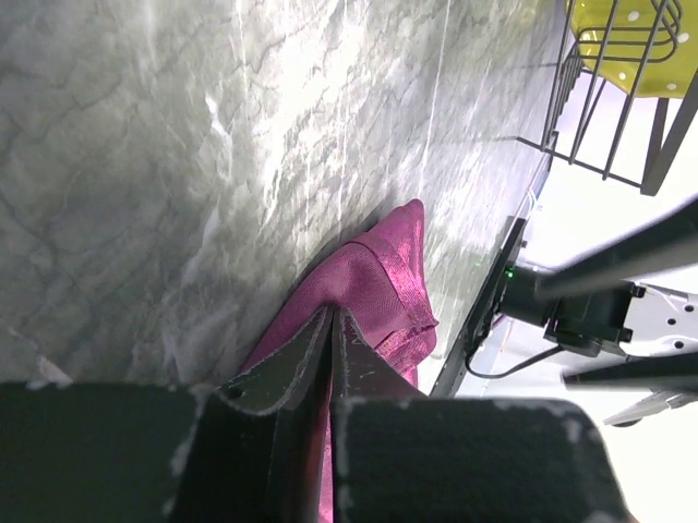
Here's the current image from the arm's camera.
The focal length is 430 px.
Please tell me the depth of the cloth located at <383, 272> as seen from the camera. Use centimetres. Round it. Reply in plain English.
The estimated depth of the cloth located at <383, 272> from the camera is 15 centimetres.
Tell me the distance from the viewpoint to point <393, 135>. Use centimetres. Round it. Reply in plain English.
The distance from the camera to point <393, 135> is 17 centimetres.
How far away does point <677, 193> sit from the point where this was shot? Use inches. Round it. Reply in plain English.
From the lens, point <677, 193> is about 25 inches away.
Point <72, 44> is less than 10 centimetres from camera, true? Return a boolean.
true
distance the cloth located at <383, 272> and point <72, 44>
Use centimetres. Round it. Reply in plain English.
Between the cloth located at <383, 272> and point <72, 44>, the distance is 11 centimetres.
